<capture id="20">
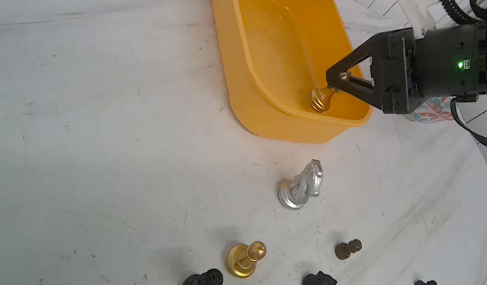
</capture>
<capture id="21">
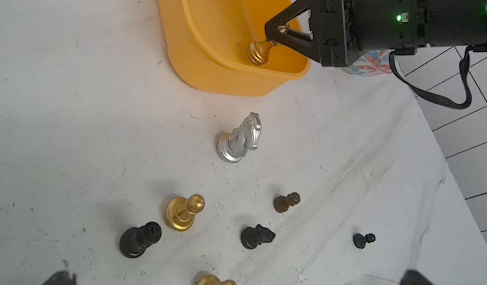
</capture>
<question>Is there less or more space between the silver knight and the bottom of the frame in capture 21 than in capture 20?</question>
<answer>more</answer>
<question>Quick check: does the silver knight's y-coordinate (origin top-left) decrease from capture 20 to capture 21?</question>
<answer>yes</answer>
